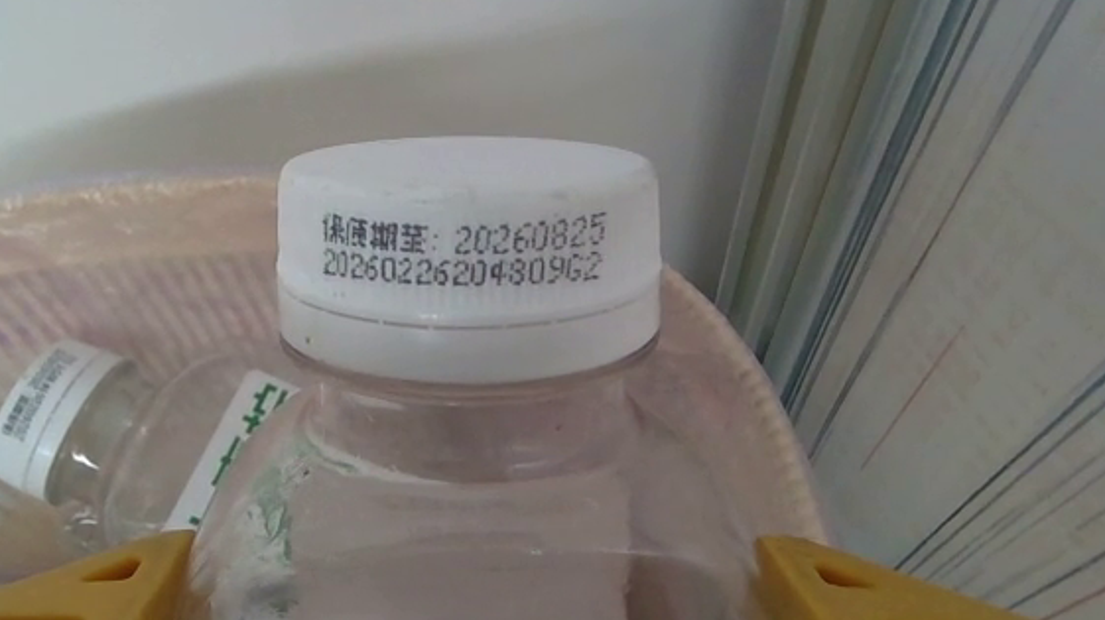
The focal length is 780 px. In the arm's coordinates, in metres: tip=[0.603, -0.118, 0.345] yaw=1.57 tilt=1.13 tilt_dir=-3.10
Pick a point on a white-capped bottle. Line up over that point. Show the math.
White-capped bottle: pixel (469, 420)
Where the gripper would land: (481, 575)
Gap right in the image ≈ 0.002 m
Gap up in the image ≈ 0.005 m
Image right, in the arm's axes = (cos(yaw), sin(yaw)) = (cos(1.57), sin(1.57)) = (0.001, 1.000)
Image up, in the arm's axes = (-sin(yaw), cos(yaw)) = (-1.000, 0.001)
Move = gap right × image right + gap up × image up = 0.002 × (0.001, 1.000) + 0.005 × (-1.000, 0.001) = (-0.005, 0.002) m
Goal = tip + move = (0.603, -0.118) + (-0.005, 0.002) = (0.598, -0.116) m
Length of the move = √((-0.005)² + 0.002²) = 0.005 m
Already lined up (within 0.02 m)? 0.005 < 0.02, so yes
